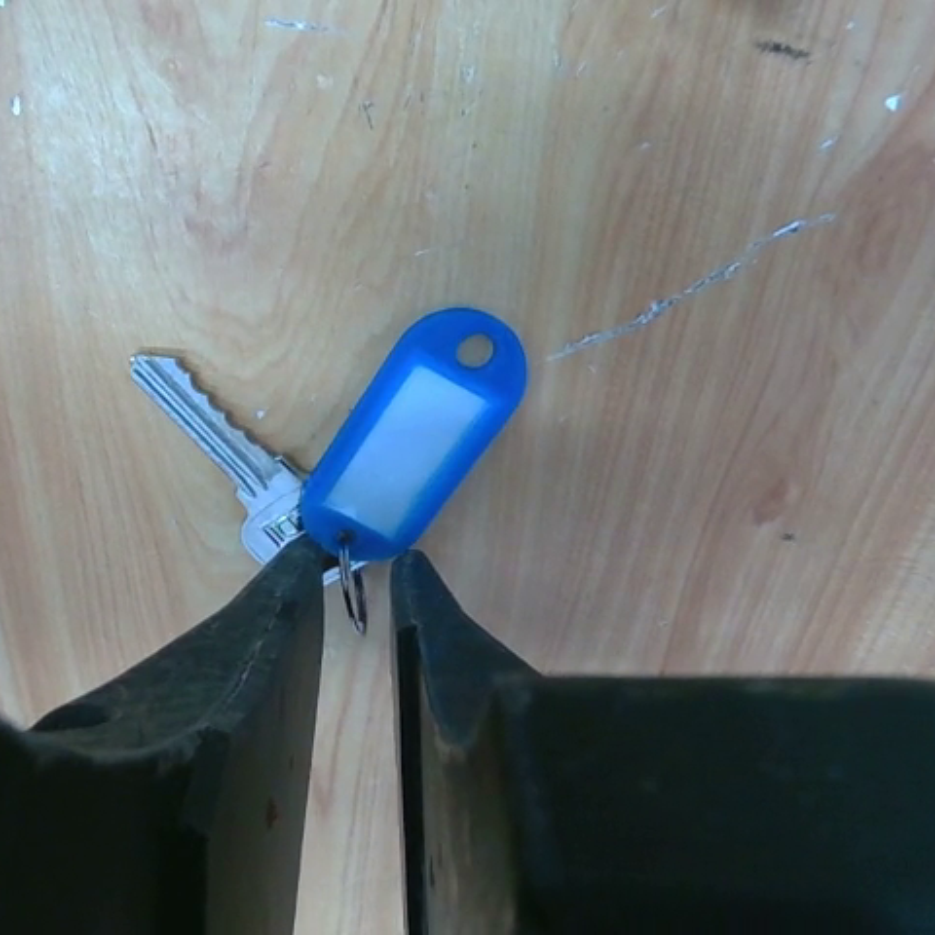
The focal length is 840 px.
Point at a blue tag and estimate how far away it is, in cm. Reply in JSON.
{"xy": [433, 410], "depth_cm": 13.0}
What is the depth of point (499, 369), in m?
0.130
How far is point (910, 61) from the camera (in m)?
0.108
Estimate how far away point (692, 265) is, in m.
0.124
